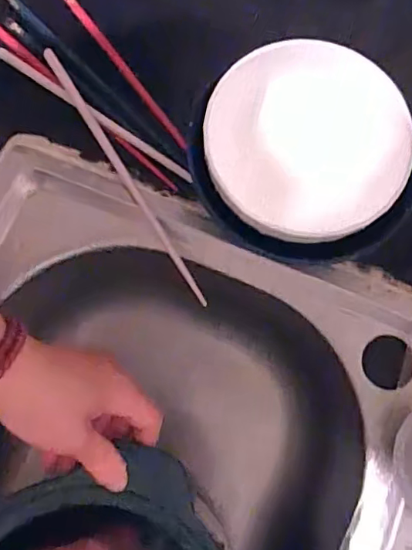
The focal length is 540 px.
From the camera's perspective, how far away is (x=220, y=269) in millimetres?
428

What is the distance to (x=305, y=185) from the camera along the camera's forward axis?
43.4 cm

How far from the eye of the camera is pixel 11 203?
0.429m

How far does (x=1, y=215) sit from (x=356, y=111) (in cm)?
28.6

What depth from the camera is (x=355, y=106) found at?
395mm

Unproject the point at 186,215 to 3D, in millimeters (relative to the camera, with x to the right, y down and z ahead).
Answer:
(-16, -48, 428)

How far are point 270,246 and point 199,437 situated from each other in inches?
8.15

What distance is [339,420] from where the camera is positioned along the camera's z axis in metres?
0.476

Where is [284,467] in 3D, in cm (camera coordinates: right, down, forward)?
(7.0, 17.3, 49.1)

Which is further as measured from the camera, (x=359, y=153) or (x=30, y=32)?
(x=30, y=32)

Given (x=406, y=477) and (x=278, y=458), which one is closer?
(x=406, y=477)

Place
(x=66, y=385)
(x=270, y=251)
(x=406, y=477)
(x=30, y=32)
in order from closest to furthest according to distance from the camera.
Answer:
(x=66, y=385), (x=406, y=477), (x=270, y=251), (x=30, y=32)

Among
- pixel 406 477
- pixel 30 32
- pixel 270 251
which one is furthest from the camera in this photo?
pixel 30 32

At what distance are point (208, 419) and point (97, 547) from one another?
5.61 inches

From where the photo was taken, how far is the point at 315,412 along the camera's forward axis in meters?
0.486

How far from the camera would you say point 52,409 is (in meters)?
0.330

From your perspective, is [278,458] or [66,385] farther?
[278,458]

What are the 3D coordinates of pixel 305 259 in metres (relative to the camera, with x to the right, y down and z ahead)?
(0.078, -0.012, 0.423)

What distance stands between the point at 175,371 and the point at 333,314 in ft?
0.578

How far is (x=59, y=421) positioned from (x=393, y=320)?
0.831ft

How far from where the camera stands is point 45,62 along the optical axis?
45.5 cm

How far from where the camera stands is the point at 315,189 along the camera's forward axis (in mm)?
434

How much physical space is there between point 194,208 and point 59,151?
0.406 ft
